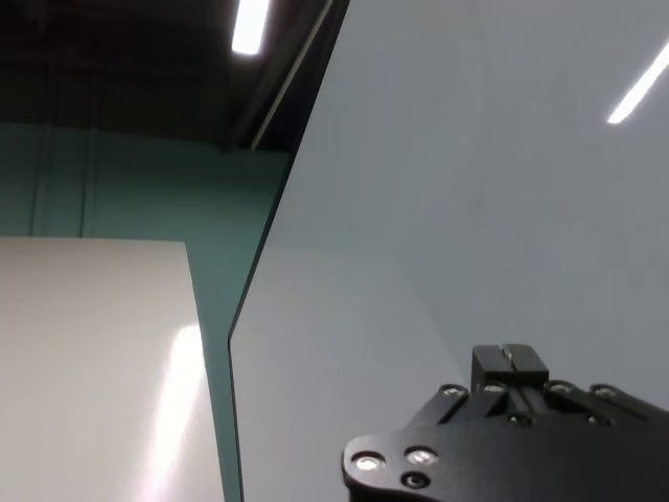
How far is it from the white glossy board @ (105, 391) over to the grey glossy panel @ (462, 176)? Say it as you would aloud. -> One hundred thirty-one centimetres
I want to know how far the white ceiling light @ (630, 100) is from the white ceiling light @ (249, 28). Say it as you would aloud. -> One hundred eighty-six centimetres
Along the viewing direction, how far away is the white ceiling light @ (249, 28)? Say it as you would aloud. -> One hundred ninety-six centimetres
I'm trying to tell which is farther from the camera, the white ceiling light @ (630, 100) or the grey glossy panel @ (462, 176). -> The grey glossy panel
